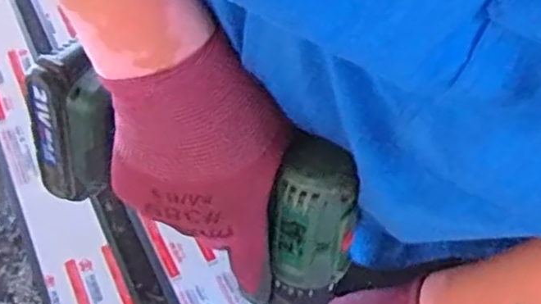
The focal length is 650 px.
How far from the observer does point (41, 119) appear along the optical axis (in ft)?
1.37

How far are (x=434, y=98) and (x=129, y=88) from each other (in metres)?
0.16

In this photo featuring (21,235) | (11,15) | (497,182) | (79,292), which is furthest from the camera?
(11,15)

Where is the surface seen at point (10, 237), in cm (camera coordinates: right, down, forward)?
(-25.9, 8.6, 62.9)

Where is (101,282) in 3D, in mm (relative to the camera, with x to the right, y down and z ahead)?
(-151, 116, 573)

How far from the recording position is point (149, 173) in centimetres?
35.4

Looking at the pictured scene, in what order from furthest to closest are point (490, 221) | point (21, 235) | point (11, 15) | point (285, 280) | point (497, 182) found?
point (11, 15) → point (21, 235) → point (285, 280) → point (490, 221) → point (497, 182)

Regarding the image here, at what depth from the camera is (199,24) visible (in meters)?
0.33

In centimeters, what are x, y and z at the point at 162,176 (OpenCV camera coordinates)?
(-5.9, 1.3, 35.3)

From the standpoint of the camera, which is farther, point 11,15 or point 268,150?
point 11,15

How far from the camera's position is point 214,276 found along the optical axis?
57.8 centimetres

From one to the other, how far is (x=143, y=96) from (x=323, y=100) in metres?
0.09

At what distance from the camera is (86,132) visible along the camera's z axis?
1.350 ft

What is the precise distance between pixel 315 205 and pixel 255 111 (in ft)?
0.20

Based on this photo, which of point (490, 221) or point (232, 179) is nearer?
point (490, 221)

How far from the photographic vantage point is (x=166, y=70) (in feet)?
1.07

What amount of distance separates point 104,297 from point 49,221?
0.326 feet

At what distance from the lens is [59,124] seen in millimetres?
415

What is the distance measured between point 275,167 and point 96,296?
279mm

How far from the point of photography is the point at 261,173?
35.9 cm

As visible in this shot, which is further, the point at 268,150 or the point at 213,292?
the point at 213,292

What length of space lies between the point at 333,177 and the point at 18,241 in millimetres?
399

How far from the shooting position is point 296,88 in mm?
325
